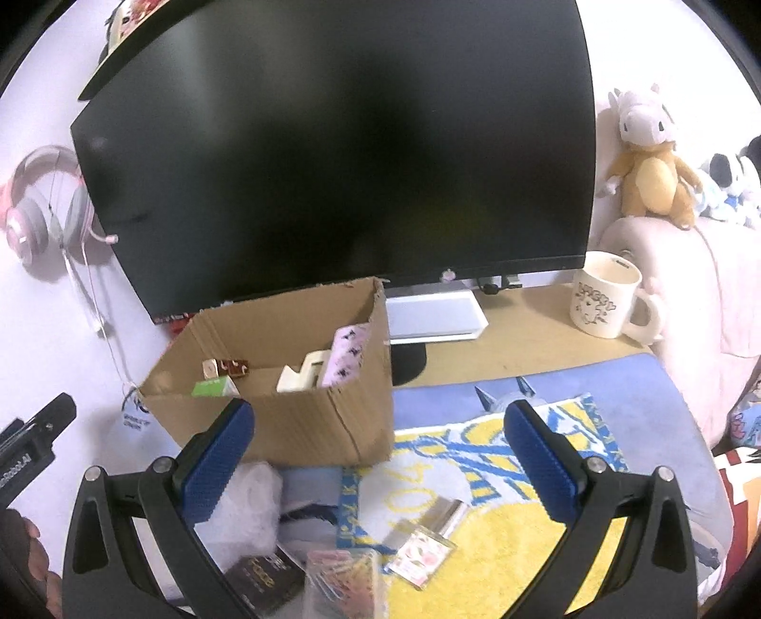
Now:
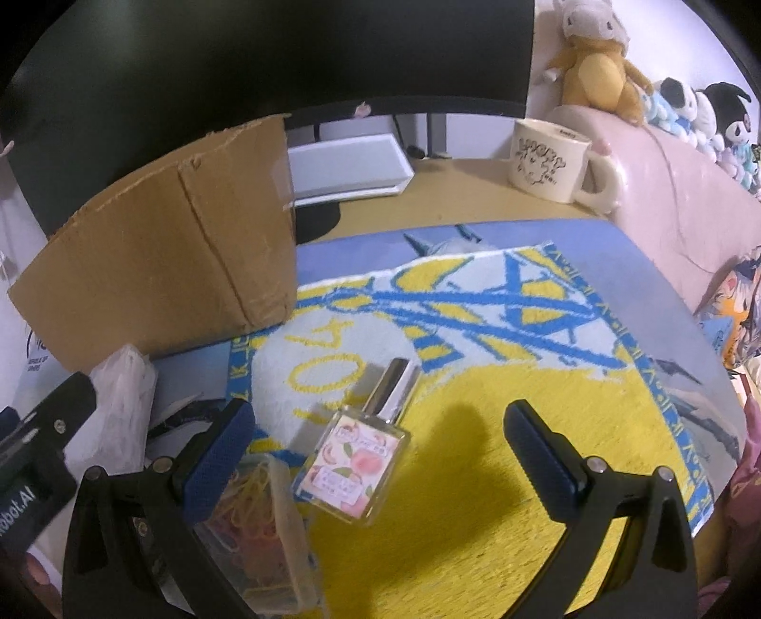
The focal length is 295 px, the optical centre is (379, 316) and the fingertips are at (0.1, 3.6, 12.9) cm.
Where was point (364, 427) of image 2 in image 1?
[431, 540]
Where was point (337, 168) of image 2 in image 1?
[426, 318]
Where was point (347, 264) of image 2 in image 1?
[431, 414]
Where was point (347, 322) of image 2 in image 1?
[428, 465]
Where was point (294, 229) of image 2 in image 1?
[391, 372]
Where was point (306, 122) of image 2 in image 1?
[401, 285]
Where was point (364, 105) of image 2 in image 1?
[449, 272]
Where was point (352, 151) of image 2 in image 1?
[438, 305]
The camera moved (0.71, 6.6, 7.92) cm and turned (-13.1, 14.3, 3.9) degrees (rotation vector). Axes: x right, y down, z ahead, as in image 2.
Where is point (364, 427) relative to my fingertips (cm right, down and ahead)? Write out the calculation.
Same point in image 1: (431, 540)
Lens distortion: too large to triangulate
Depth by eye: about 10.7 cm
Right of the camera: about -0.5 cm
Down from the camera: about 4.2 cm
Offset = (right, down, depth) - fingertips = (-0.5, 4.2, 10.7) - (0.1, 3.6, 12.9) = (-0.6, 0.6, -2.2) cm
Would the fingertips close on that exact spot? yes
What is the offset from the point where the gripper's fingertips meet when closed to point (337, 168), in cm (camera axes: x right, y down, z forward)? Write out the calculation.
Same point in image 1: (426, 318)
Lens distortion: too large to triangulate
Depth by eye: about 25.3 cm
Right of the camera: about -3.9 cm
Down from the camera: about -14.1 cm
Offset = (right, down, depth) - fingertips = (-3.9, -14.1, 25.3) - (0.1, 3.6, 12.9) = (-4.0, -17.7, 12.4) cm
Would the fingertips close on that exact spot? no
